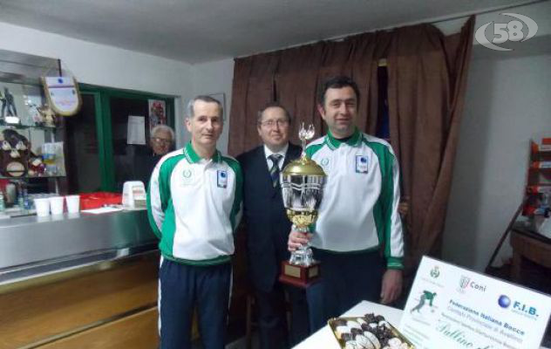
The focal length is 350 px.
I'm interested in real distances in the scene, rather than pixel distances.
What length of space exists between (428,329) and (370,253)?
1.89 ft

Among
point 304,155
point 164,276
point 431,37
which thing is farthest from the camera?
point 431,37

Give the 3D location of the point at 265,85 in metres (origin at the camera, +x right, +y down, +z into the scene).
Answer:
(-0.09, -0.79, 3.14)

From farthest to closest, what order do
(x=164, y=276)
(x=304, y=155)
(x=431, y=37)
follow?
(x=431, y=37) > (x=164, y=276) > (x=304, y=155)

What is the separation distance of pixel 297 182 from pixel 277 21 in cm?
164

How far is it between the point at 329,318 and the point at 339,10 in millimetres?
1888

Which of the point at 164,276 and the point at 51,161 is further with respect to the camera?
the point at 51,161

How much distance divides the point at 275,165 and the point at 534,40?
1.89 m

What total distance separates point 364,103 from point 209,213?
1.64 meters

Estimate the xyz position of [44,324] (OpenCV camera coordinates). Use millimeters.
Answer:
(-1019, 661, 1547)

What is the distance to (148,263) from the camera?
189cm

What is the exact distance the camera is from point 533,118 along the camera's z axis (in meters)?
2.48

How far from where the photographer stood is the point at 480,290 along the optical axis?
817 millimetres

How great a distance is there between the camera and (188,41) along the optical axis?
296 centimetres

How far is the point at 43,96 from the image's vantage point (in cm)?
270

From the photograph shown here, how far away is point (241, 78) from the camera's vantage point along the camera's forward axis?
10.9ft

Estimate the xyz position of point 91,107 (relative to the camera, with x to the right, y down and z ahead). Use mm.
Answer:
(-1645, -595, 3123)

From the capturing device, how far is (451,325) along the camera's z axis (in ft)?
2.79

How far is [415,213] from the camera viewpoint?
2.48 meters

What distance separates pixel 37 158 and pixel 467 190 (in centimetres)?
328

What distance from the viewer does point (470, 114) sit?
8.77 ft

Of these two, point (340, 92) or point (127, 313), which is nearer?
point (340, 92)

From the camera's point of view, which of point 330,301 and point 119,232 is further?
point 119,232
